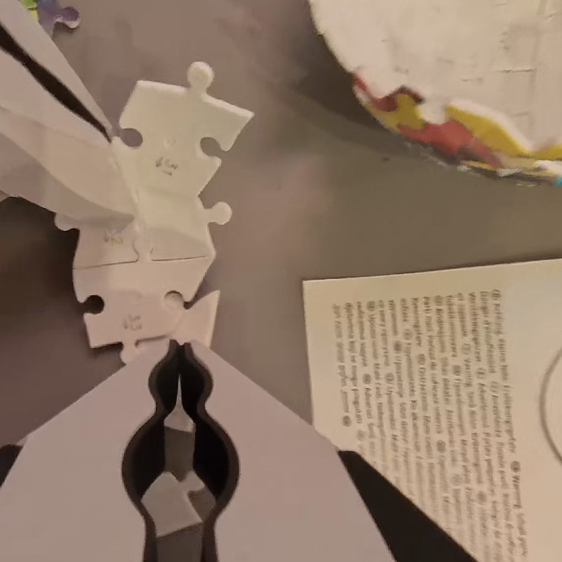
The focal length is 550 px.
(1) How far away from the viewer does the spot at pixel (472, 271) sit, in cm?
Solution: 17.6 centimetres.
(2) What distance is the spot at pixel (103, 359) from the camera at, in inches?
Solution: 6.1 inches.
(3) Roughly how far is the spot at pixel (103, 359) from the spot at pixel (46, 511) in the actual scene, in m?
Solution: 0.086 metres.
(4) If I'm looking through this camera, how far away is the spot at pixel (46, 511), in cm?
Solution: 7.2 centimetres.
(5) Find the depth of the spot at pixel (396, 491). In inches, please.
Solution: 3.4 inches.
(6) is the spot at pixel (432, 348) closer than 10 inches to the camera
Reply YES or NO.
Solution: YES.
